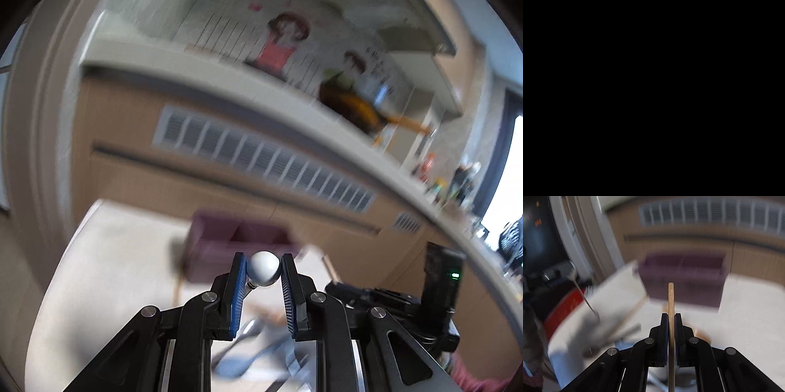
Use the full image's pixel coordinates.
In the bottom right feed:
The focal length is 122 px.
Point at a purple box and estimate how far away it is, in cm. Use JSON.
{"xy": [683, 279], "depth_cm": 22.1}
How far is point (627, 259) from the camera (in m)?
0.564
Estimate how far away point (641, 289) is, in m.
0.357
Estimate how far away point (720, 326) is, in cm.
22.2
